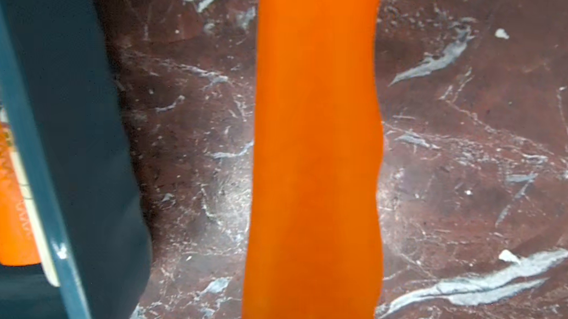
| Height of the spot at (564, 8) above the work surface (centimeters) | 0.0 |
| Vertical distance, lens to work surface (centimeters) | 16.3 |
